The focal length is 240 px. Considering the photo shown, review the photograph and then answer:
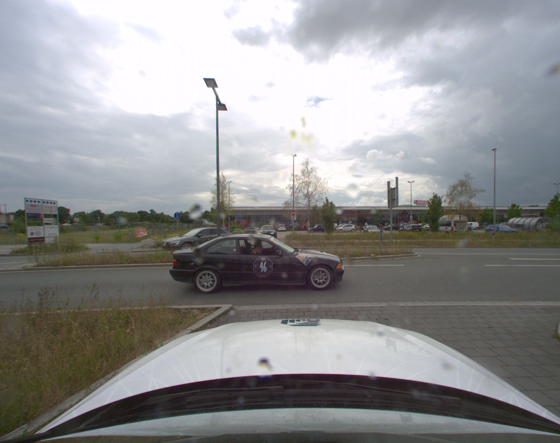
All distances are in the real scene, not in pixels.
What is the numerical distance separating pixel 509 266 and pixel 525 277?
1.89 meters

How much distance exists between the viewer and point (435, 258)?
9.76m

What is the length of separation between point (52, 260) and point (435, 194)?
1307 inches

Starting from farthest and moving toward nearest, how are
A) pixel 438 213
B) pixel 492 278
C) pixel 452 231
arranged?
pixel 438 213 > pixel 452 231 > pixel 492 278

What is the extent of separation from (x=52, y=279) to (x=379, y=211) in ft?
218

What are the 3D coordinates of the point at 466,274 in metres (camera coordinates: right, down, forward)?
(5.74, 1.60, 6.93)

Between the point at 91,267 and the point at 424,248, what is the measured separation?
17249 mm

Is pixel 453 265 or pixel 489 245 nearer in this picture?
pixel 453 265

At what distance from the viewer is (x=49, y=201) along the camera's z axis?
1783 centimetres

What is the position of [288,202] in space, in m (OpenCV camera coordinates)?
(0.88, -1.91, 24.29)

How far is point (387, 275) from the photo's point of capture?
7.02 metres

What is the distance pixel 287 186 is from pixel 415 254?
52.3 ft

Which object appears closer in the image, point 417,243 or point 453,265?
point 453,265

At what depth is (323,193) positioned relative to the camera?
24120 mm

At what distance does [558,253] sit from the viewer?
432 inches

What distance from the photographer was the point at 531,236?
16458mm

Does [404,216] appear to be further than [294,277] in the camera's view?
Yes

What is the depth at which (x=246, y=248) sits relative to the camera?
630cm

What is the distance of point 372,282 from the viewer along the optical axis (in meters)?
6.27

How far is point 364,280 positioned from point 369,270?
1338mm

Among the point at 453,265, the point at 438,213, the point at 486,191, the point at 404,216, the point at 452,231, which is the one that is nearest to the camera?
the point at 453,265

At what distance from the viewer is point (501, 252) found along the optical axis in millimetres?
11837

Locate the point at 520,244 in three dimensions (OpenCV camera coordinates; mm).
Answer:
(15862, 1503, 14671)
